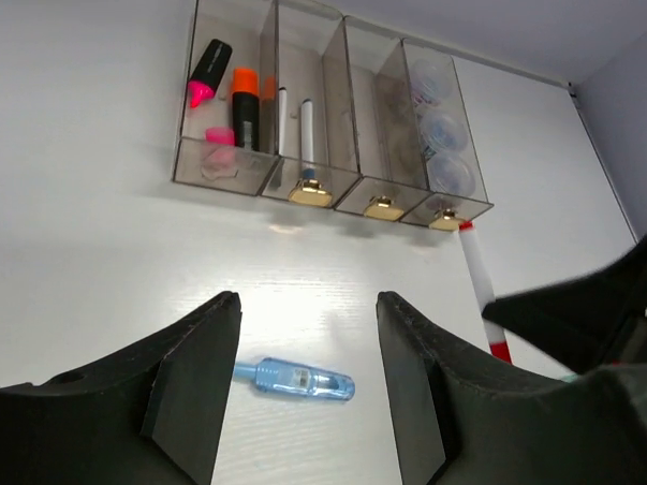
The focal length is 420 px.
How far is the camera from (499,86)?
0.679 meters

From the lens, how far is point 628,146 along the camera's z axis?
726 millimetres

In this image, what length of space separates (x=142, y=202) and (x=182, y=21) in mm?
228

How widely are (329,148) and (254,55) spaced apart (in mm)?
138

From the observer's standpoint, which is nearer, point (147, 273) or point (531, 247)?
point (147, 273)

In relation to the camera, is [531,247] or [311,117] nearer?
[311,117]

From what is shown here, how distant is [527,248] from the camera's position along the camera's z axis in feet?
1.766

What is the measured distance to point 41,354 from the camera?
279 millimetres

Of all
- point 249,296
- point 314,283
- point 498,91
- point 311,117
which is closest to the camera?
point 249,296

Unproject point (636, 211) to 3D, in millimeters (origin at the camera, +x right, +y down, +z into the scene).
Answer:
(532, -52, 707)

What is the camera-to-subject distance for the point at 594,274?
10.05 inches

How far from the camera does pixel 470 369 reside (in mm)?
77

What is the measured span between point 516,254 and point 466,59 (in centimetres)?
33.8

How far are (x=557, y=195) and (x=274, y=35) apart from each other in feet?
1.519

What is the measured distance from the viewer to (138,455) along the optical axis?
0.226 feet

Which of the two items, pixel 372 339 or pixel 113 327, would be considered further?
pixel 372 339

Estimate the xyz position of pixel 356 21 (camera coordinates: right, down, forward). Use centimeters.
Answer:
(4.7, -30.9, 59.4)

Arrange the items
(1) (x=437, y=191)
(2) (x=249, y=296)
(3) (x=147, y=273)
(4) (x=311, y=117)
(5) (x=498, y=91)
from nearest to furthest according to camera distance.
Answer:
(3) (x=147, y=273), (2) (x=249, y=296), (1) (x=437, y=191), (4) (x=311, y=117), (5) (x=498, y=91)

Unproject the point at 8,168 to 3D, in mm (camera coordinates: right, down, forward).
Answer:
(-241, -56, 319)

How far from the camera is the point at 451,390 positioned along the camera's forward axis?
0.213 ft

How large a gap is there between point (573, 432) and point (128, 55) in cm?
47.0

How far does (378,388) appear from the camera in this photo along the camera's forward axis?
1.220 ft

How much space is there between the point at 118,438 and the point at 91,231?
30.6 centimetres
